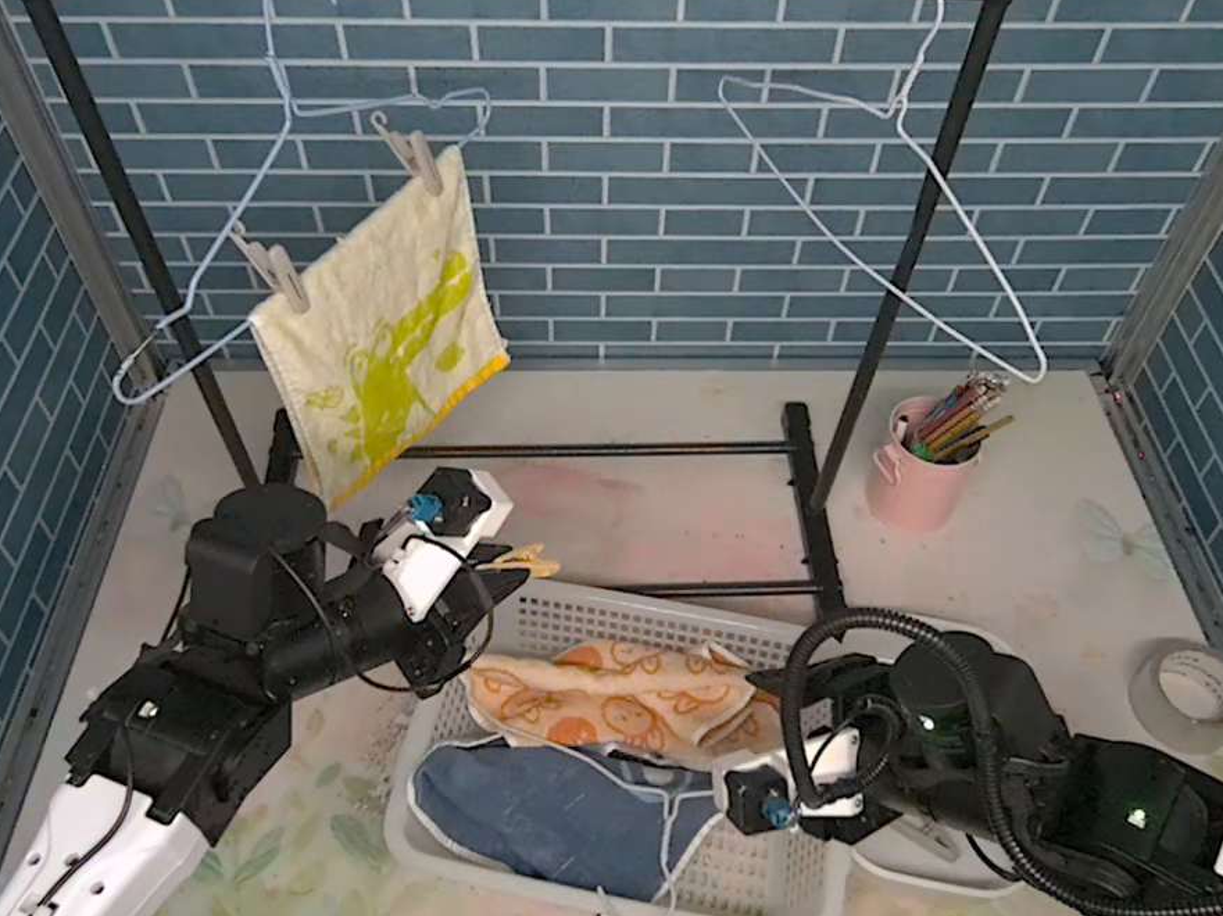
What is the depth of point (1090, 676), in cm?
98.2
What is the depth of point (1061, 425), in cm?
119.6
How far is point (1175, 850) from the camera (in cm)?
49.7
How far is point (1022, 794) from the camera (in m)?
0.526
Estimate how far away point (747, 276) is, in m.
1.173
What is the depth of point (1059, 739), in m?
0.548
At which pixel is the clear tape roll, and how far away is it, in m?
(1198, 698), 0.965 m
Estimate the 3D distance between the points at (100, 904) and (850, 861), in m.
0.541
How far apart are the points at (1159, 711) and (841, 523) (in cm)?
33.7
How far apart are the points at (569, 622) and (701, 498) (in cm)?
26.3
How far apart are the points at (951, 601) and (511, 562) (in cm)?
54.5
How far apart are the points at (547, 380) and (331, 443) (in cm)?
41.8
